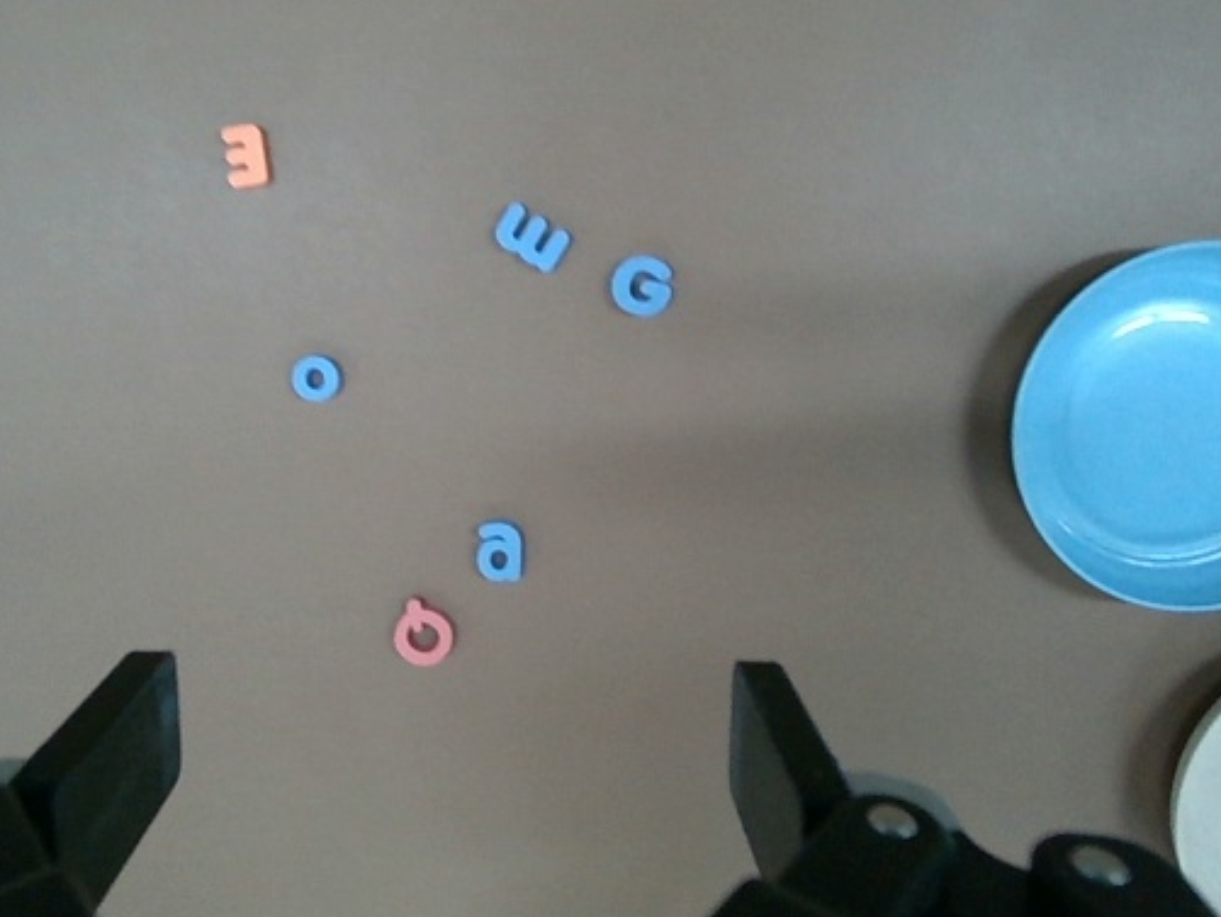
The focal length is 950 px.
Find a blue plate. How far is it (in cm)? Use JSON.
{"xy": [1149, 424], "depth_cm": 51.2}
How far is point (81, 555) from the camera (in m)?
0.538
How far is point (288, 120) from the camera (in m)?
0.509
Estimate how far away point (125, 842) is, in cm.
13.2
